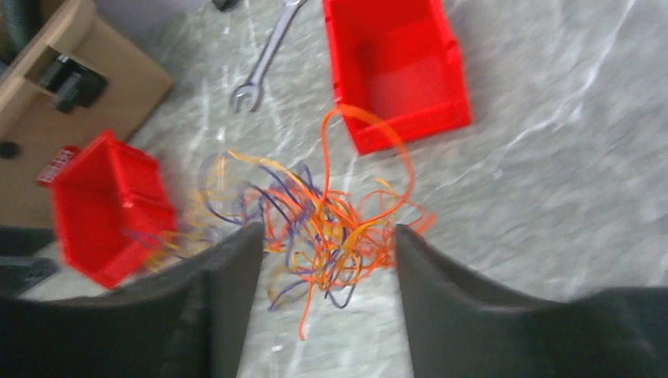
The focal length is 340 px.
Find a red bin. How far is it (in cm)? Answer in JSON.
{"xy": [112, 206], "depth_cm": 52.9}
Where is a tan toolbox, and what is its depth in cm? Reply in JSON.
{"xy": [40, 129], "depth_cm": 45.6}
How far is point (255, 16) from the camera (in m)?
0.542
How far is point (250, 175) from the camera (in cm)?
44.9
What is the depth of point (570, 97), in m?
0.331
